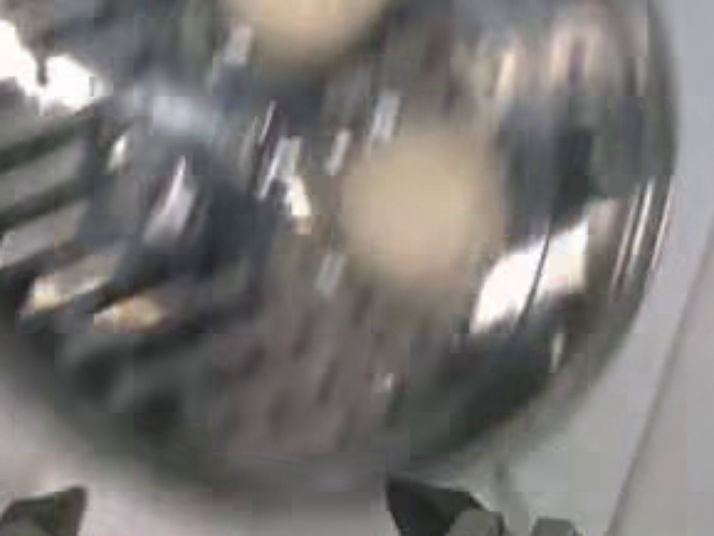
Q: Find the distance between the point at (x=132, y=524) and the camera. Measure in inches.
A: About 18in.
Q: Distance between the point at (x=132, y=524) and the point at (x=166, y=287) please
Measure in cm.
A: Roughly 19cm in a straight line.
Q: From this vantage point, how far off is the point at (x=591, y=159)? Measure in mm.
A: The depth is 343mm.
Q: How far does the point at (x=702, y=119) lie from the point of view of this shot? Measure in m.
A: It's 0.62m away.
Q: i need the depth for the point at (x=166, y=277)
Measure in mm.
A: 339mm.
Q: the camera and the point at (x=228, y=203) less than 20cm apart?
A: No
